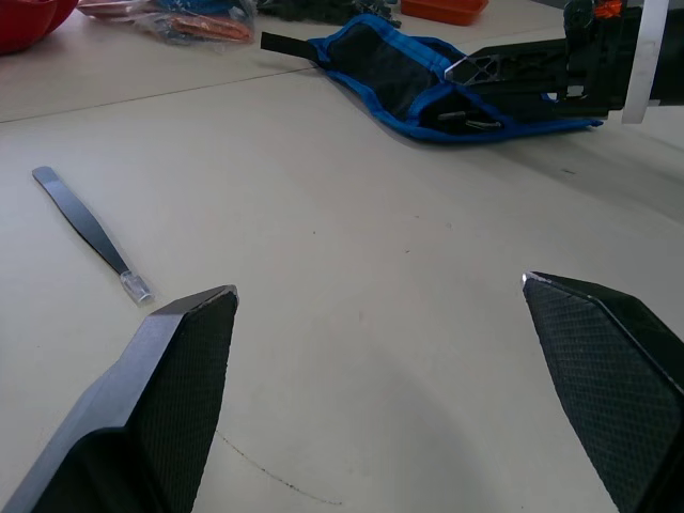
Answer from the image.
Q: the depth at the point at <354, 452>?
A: 4.8 inches.
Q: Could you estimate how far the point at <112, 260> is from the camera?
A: 6.4 inches.
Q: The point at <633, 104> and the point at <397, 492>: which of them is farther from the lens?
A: The point at <633, 104>.
